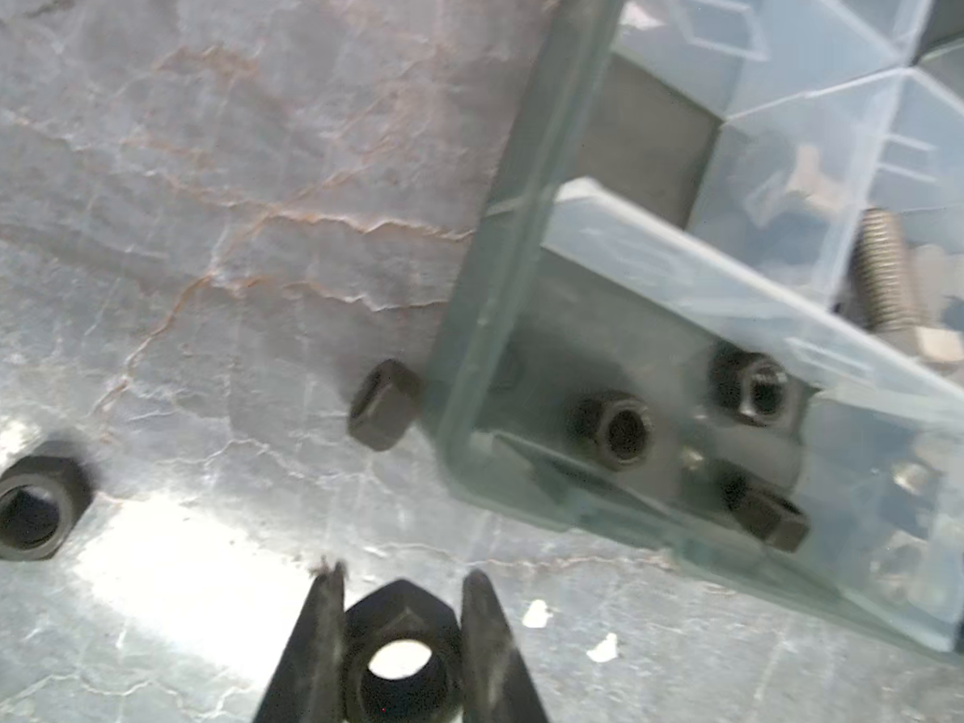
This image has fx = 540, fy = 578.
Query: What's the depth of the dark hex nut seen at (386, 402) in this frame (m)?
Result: 0.143 m
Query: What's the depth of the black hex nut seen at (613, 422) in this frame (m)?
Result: 0.172 m
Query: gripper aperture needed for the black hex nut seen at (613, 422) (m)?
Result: 0.022 m
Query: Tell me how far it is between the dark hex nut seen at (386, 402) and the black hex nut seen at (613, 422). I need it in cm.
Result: 7.8 cm
